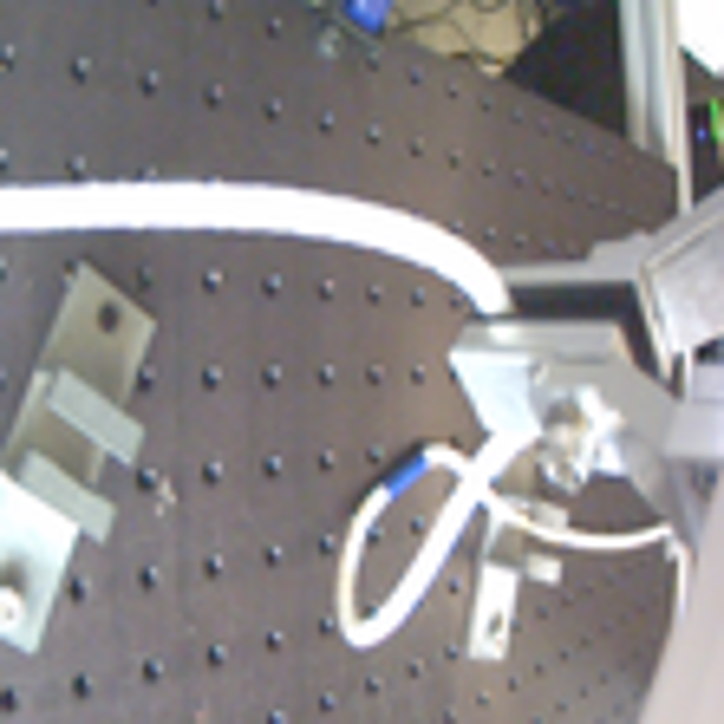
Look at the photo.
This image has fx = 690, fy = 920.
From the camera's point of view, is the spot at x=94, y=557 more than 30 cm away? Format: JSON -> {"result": false}
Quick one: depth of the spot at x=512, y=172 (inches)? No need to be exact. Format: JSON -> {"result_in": 14}
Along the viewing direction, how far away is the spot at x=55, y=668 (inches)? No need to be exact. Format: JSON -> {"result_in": 8}
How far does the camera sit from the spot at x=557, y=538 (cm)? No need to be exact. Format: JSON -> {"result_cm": 37}
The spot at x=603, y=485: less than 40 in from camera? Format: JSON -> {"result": true}
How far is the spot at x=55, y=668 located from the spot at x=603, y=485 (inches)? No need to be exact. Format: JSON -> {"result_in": 13}
